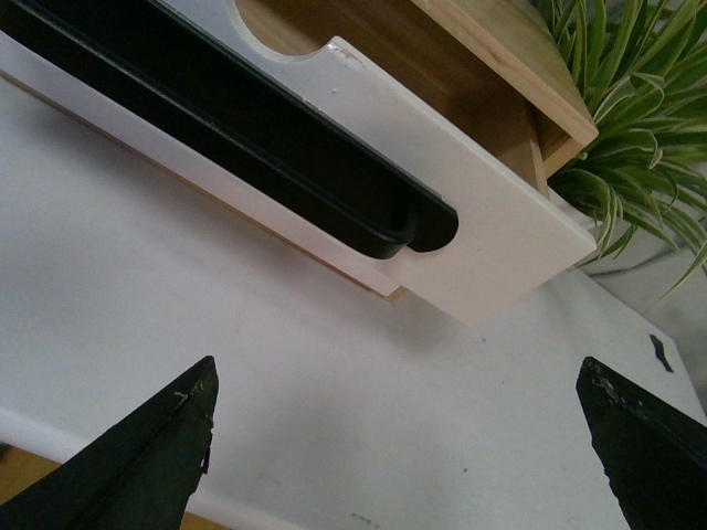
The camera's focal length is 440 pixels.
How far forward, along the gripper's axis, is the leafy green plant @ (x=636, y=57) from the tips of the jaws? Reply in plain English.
Along where the gripper points, the separation between its tips and the leafy green plant @ (x=636, y=57) is 14.3 in.

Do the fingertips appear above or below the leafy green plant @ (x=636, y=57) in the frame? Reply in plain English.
In the frame, the fingertips are below the leafy green plant @ (x=636, y=57).

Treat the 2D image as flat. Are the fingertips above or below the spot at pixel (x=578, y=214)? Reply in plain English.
In the 2D image, the fingertips are below the spot at pixel (x=578, y=214).

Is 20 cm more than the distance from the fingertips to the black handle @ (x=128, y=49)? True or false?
True

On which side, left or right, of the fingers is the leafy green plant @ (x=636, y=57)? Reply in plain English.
The side of the gripper that the leafy green plant @ (x=636, y=57) is on is the right.

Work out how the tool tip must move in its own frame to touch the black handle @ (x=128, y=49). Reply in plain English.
The hand-frame displacement from the fingertips to the black handle @ (x=128, y=49) is 3.4 in to the left, 2.4 in up and 3.7 in forward.

